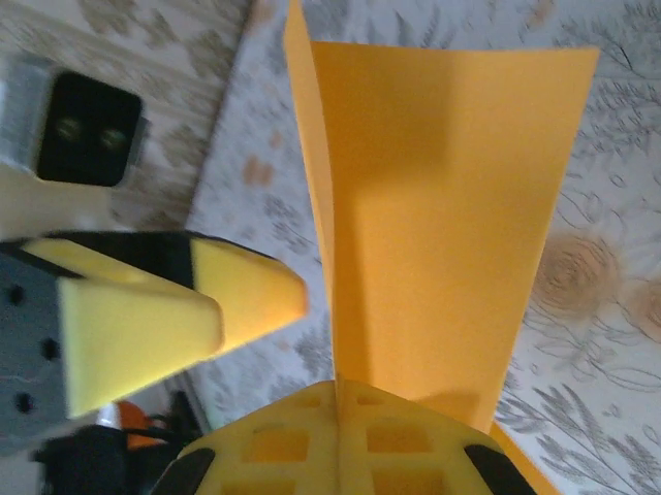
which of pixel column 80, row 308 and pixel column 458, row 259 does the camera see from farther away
pixel column 458, row 259
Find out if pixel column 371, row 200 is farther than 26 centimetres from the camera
Nope
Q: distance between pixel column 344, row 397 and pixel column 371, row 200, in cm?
8.5
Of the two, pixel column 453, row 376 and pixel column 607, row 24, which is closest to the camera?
pixel column 453, row 376
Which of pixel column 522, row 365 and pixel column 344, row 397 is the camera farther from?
pixel column 522, row 365
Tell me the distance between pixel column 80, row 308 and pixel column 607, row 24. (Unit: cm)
24.5
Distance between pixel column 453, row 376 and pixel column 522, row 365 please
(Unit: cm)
6.0
